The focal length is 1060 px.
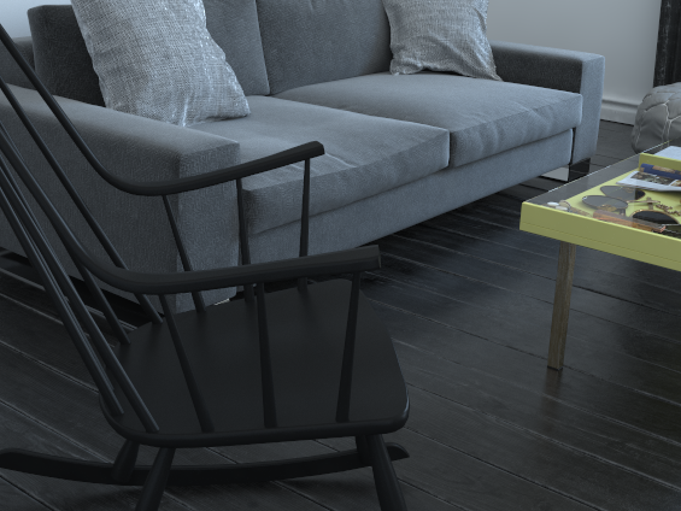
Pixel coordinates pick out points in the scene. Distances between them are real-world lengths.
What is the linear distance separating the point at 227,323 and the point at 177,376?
0.65 feet

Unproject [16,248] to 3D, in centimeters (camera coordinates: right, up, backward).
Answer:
(-88, 1, -284)

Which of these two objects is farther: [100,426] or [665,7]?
[665,7]

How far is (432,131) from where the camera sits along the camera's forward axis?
128 inches

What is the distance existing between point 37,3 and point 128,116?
90 cm

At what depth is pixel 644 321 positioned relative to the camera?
2933mm

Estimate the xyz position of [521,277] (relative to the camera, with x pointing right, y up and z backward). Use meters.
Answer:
(0.52, -0.06, -3.18)

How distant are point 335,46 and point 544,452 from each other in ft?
6.93

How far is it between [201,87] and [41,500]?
4.67 feet

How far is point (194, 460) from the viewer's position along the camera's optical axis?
2.09 meters

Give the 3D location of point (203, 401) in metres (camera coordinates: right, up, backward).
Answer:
(-0.19, -0.20, -1.48)

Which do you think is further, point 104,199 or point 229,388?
point 104,199

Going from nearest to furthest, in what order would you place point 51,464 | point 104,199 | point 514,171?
point 51,464
point 104,199
point 514,171

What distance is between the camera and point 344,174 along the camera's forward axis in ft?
9.50

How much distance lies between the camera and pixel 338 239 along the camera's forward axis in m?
2.99

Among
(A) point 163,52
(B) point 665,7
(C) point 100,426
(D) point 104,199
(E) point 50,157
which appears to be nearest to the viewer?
(E) point 50,157

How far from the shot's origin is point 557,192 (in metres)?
11.0

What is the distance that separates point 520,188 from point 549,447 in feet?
6.43

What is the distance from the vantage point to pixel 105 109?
2.76m

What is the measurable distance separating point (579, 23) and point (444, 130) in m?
2.37

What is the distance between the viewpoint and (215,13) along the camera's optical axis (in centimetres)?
346

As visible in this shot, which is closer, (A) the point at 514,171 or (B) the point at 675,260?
(B) the point at 675,260

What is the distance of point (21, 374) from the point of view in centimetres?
237
